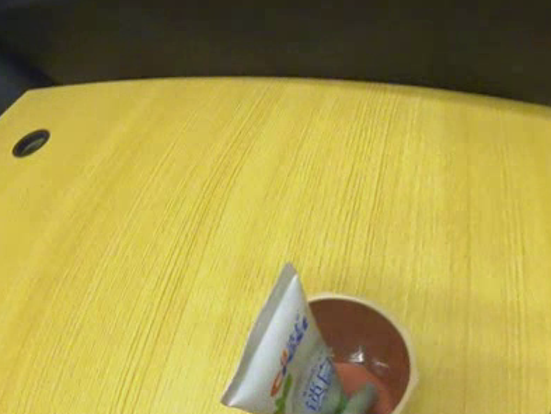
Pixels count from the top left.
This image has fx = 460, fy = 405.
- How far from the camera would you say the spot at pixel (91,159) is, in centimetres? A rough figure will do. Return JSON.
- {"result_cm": 45}
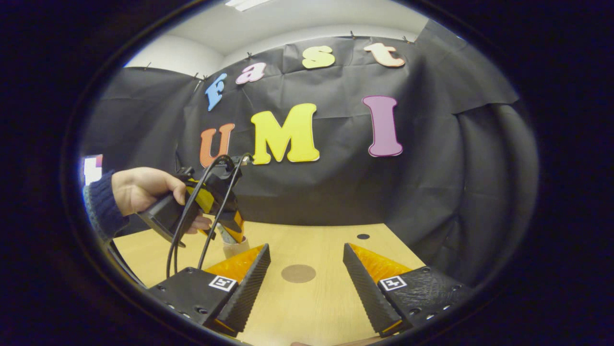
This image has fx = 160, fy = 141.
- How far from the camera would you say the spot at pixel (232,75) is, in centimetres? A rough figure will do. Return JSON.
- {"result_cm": 83}
